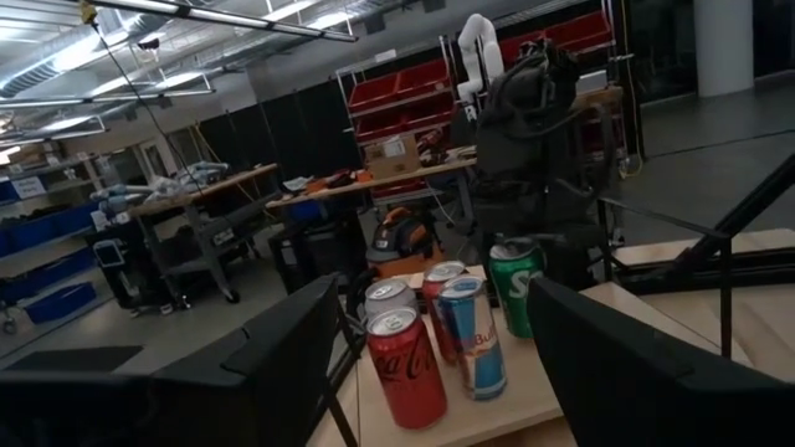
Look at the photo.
**Question:** Considering only width, is the blue energy-drink can at (x=465, y=306) narrow enough to pass between fingers opened to 3 centimetres? (yes/no)
**Answer:** no

**Question:** Tell me the move, in the camera's own directions (left/right, up/down, forward/back), that brings the red can at (x=399, y=340) to where the blue energy-drink can at (x=465, y=306) is. Measure in centimeters. A rough figure will do. Use signs: + is left and up and forward.
**Answer:** [-7, +3, +2]

